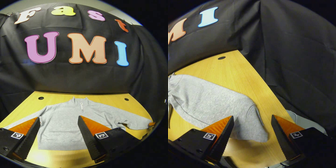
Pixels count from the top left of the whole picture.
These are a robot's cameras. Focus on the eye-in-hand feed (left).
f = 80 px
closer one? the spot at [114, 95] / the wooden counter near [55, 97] wooden counter near [55, 97]
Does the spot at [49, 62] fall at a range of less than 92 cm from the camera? yep
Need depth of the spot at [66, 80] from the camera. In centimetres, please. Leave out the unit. 62.8
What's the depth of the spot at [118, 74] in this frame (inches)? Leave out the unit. 26.7
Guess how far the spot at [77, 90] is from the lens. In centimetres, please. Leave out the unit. 68.4
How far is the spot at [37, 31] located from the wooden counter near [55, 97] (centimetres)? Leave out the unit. 69.9
